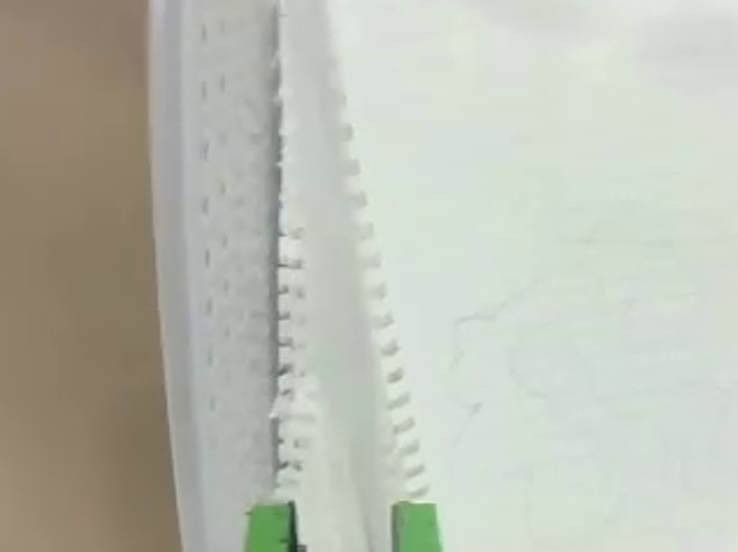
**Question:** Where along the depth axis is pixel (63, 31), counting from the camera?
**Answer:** Approximately 22.3 centimeters.

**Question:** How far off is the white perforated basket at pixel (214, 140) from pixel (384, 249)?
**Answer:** Approximately 6.6 centimeters.

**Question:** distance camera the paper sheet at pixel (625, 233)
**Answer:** Approximately 21.8 centimeters.

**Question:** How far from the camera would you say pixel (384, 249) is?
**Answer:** Approximately 22.7 centimeters.

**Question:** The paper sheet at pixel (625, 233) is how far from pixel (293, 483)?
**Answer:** Approximately 12.5 centimeters.

